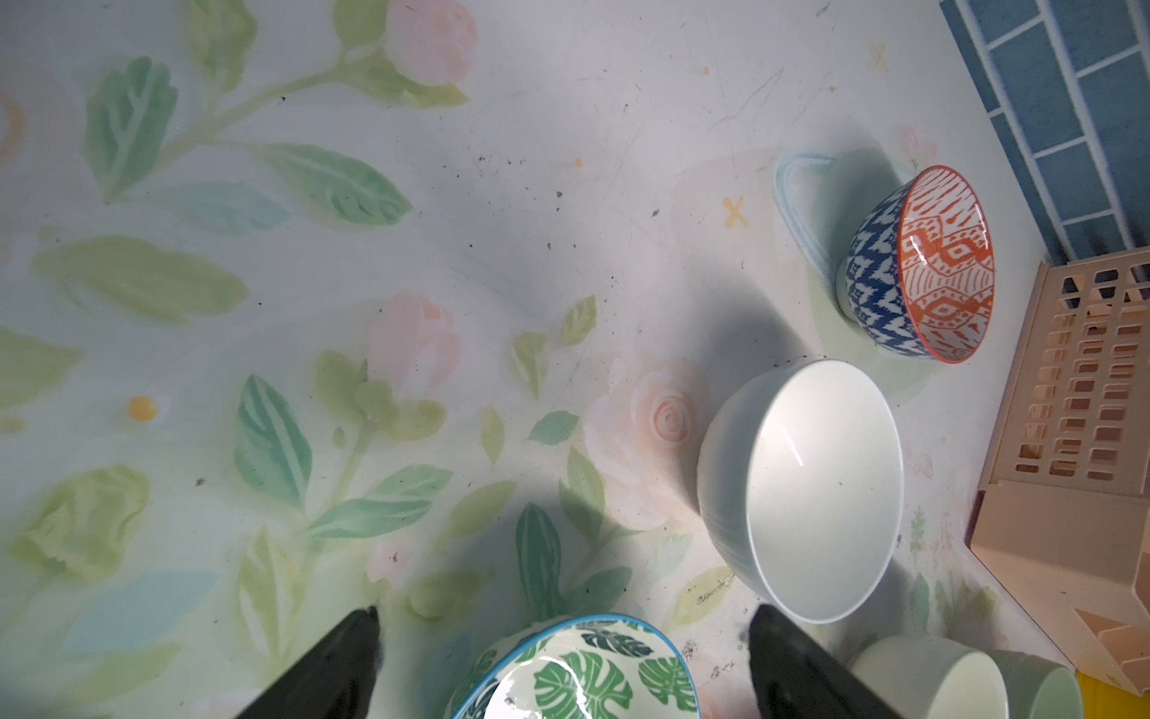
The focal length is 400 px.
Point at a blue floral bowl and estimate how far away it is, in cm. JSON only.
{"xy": [601, 665], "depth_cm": 19.7}
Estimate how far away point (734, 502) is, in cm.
17.9
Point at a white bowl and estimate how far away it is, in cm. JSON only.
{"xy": [800, 455], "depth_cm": 25.1}
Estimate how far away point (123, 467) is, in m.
0.140
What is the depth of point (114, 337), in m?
0.139
